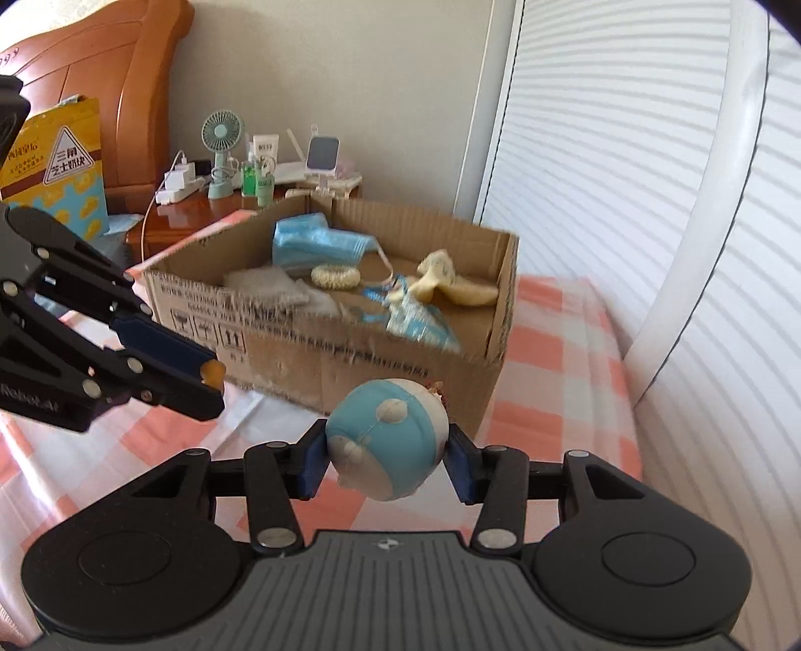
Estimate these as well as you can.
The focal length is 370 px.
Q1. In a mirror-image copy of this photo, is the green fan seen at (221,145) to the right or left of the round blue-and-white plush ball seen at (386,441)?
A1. right

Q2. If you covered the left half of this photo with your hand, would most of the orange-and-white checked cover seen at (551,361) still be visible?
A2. yes

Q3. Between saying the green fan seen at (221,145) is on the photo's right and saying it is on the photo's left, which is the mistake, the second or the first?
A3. the first

